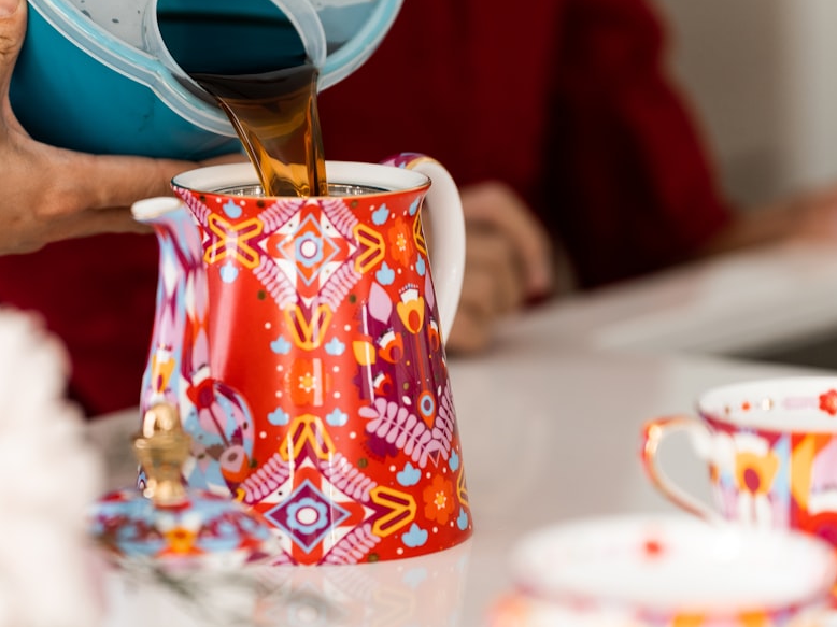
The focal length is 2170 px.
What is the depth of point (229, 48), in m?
0.94
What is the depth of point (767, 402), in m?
0.81
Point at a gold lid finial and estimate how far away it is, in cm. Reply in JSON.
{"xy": [164, 455], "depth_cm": 71.2}
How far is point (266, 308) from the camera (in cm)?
82.7
